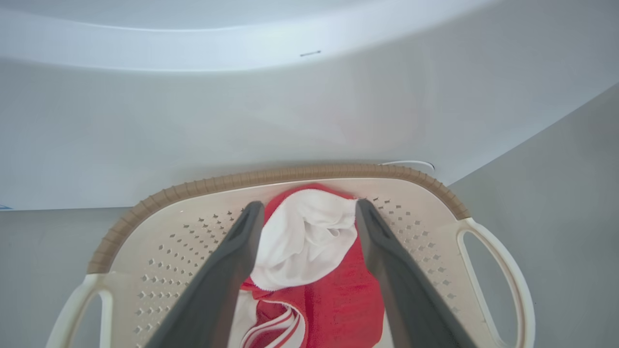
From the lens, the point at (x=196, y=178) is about 21 cm away.
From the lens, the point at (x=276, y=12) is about 10 cm away.
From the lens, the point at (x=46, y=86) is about 11 cm away.
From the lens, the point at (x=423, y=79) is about 13 cm away.
